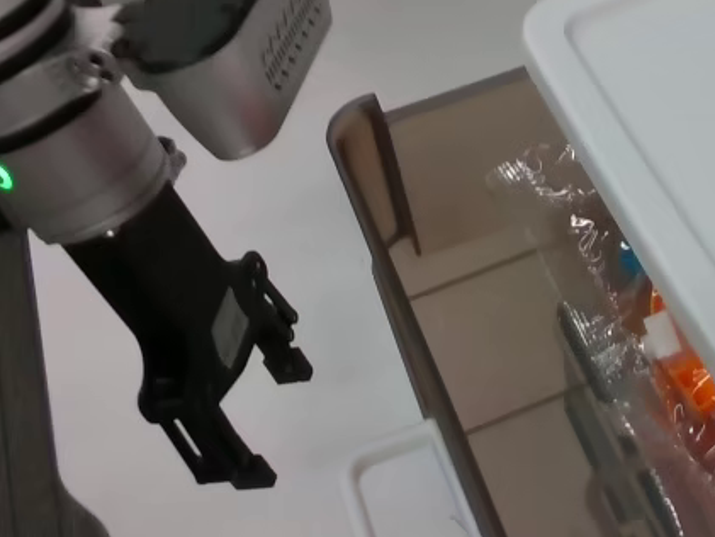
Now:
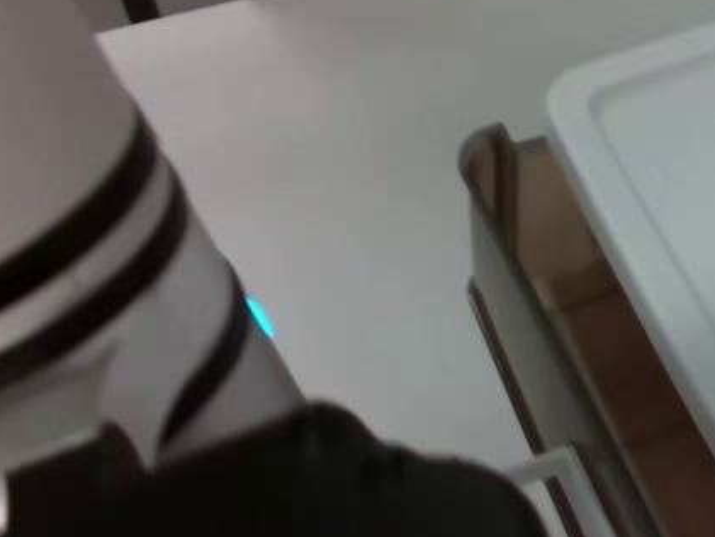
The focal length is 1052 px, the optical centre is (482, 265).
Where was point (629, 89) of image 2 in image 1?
[606, 11]
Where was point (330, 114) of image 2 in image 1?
[340, 85]
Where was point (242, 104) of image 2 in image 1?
hidden
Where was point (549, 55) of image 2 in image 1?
hidden
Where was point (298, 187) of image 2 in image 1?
[312, 159]
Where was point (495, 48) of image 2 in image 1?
[500, 6]
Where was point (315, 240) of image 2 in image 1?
[332, 209]
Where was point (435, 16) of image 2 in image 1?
out of view
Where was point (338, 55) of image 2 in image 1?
[345, 26]
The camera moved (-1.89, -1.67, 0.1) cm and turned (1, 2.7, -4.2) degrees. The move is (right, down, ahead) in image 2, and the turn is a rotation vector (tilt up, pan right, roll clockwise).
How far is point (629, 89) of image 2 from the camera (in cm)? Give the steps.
Match in image 1: (606, 11)
Lens distortion: small
Corrected for the turn = (606, 11) rotated by (-1, -2.7, 4.2) degrees = (573, 39)
Disparity in x = 573 - 629 = -56 px
Pixels from centre = 573 - 482 = 91 px
Depth = (focal length * move right - pixels from centre * move ahead) / disparity = (1052 * (-1.89) - 91 * 0.1) / (-56) = (-1988.28 - 9.1) / (-56) = -1997.38 / (-56) = 35.7 cm
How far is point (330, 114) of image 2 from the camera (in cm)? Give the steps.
Match in image 1: (340, 85)
Lens distortion: small
Corrected for the turn = (340, 85) rotated by (-1, -2.7, 4.2) degrees = (303, 91)
Disparity in x = 303 - 330 = -27 px
Pixels from centre = 303 - 482 = -179 px
Depth = (focal length * move right - pixels from centre * move ahead) / disparity = (1052 * (-1.89) - (-179) * 0.1) / (-27) = (-1988.28 - (-17.9)) / (-27) = -1970.38 / (-27) = 73.0 cm
